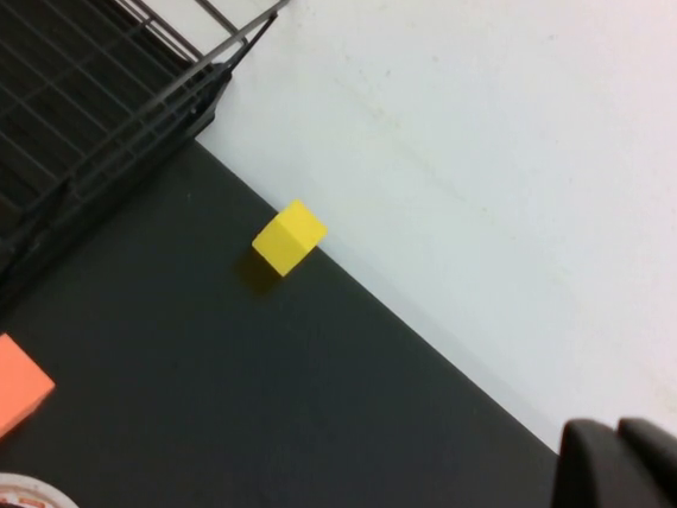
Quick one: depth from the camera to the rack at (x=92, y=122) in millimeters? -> 532
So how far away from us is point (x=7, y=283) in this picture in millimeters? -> 403
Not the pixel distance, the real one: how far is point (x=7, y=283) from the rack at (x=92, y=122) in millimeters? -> 171
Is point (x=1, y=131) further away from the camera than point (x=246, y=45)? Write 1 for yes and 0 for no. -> 0
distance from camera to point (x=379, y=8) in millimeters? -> 522
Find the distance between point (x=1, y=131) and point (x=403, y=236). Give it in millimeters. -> 317
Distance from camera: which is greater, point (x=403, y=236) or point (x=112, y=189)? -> point (x=403, y=236)
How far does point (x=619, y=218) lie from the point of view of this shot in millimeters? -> 538
